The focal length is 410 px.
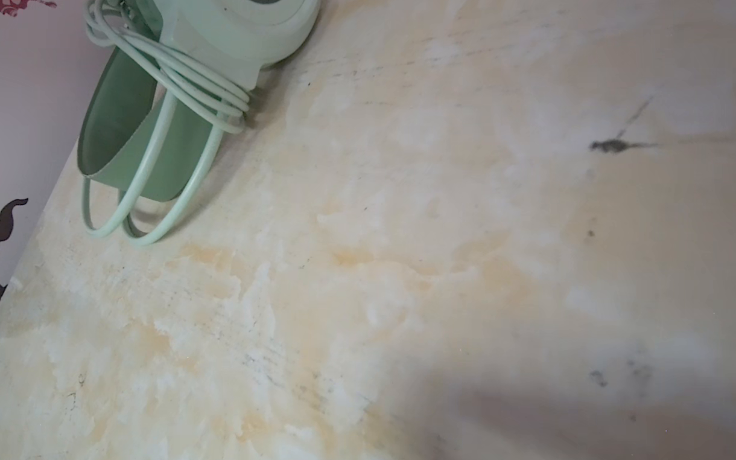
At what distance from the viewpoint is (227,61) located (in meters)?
0.191

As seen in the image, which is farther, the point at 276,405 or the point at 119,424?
the point at 119,424

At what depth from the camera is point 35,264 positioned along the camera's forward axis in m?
0.370

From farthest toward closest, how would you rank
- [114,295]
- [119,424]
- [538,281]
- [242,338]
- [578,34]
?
[114,295] → [119,424] → [242,338] → [578,34] → [538,281]

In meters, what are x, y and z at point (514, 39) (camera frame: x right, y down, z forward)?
(0.048, -0.061, 0.159)

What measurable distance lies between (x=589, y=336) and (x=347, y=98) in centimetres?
13.5

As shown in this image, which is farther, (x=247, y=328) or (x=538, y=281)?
(x=247, y=328)

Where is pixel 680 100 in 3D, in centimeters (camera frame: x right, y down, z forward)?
(7.7, -3.0, 12.3)

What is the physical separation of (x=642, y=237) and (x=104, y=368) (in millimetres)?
265

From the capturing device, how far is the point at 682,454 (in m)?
0.094

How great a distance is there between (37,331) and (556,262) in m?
0.388

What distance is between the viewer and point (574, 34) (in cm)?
14.7

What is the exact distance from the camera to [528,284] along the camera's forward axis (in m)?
0.122

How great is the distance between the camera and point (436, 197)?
149mm

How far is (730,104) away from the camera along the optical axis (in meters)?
0.117

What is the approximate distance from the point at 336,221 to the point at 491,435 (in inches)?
3.58

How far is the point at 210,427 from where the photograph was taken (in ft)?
0.526

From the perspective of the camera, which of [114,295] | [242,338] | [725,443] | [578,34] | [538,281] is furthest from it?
[114,295]

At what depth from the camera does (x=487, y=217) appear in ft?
0.447

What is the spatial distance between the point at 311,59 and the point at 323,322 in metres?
0.140

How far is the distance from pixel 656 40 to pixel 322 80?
0.131m

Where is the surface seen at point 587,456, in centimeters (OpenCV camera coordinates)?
(4.8, 4.8, 10.1)

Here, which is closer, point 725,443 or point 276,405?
point 725,443
